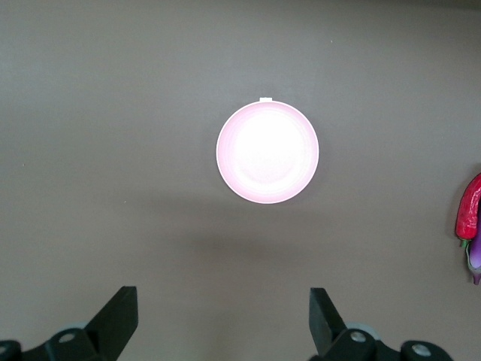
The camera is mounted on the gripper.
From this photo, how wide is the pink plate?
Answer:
20.0cm
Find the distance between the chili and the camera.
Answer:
57.3cm
